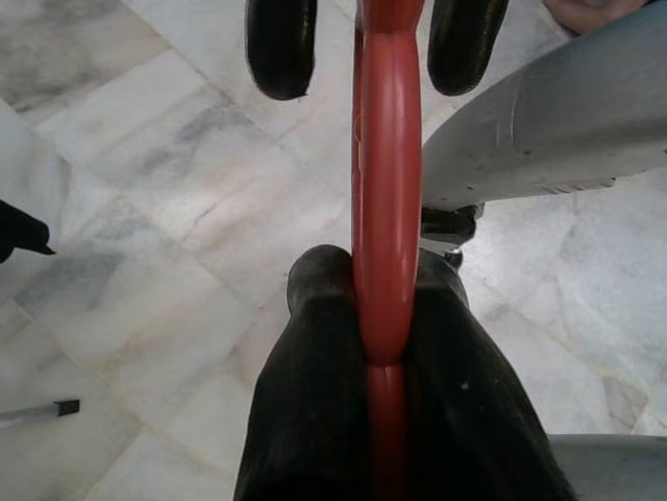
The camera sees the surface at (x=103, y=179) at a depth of 0.825m.
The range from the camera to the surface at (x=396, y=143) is 0.062m.
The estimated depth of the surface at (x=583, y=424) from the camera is 0.814m.
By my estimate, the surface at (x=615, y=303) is 0.862m from the camera.
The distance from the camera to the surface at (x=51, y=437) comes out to 0.741m.
